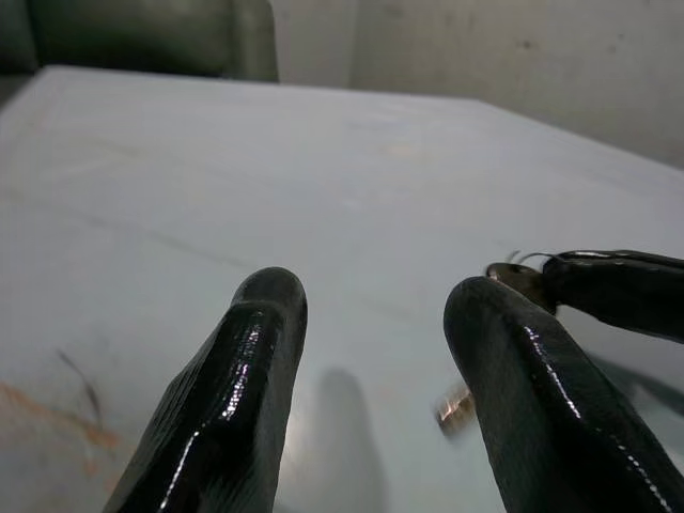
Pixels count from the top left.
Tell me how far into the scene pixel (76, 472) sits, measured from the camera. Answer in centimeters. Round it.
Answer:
Approx. 13 cm.
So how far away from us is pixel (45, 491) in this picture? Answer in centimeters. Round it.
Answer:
Approx. 13 cm.
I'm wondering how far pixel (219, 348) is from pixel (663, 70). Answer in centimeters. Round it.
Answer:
Approx. 105 cm.
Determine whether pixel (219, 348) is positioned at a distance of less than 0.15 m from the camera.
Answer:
Yes.
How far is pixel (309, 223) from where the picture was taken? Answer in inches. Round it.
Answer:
Approx. 12 in.
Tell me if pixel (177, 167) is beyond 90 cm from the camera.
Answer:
No.
